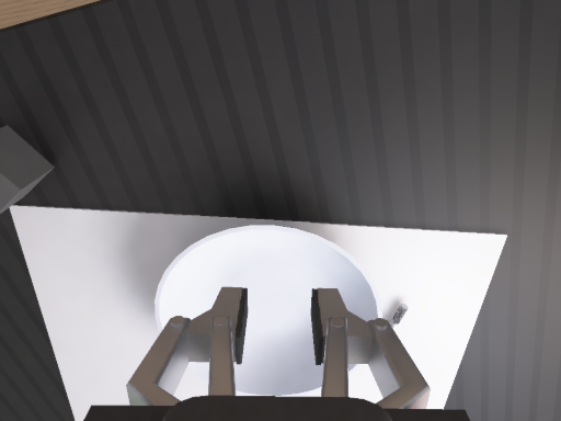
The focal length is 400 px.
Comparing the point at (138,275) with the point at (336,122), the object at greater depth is the point at (138,275).
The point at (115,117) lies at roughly 23.8 cm from the camera.
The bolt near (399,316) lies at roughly 29.1 cm from the camera.
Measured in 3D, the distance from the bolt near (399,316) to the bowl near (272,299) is 9.4 cm.
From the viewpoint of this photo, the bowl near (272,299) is 29.2 cm away.
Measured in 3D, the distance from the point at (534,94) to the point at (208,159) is 19.2 cm.
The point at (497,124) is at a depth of 23.1 cm.
